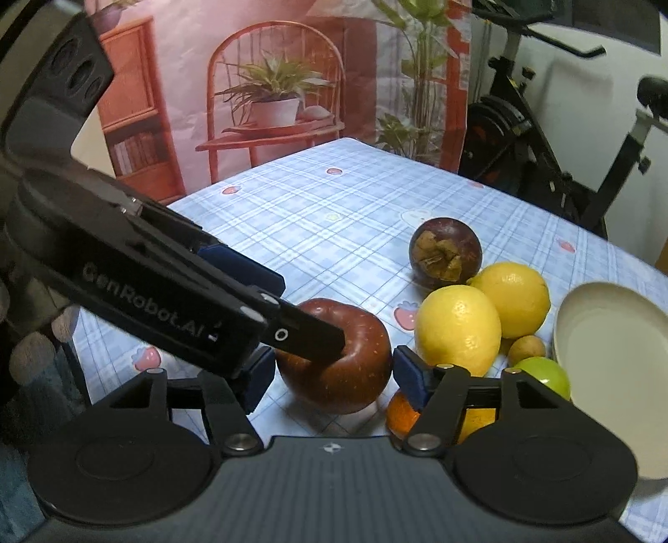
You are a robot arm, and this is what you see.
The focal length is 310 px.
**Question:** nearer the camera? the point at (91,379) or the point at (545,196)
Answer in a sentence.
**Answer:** That's the point at (91,379).

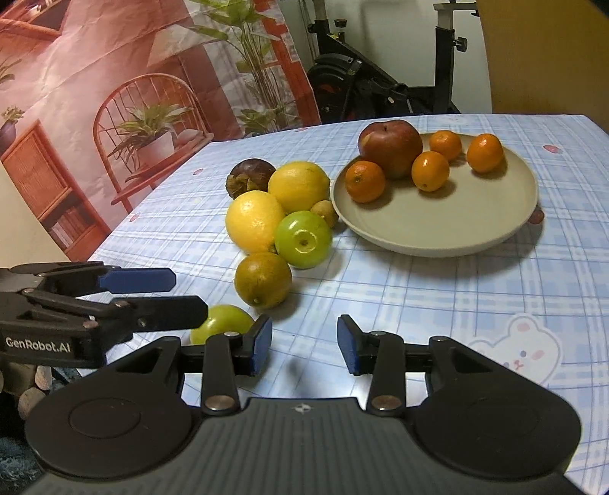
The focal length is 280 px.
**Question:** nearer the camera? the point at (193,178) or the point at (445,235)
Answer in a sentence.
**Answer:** That's the point at (445,235).

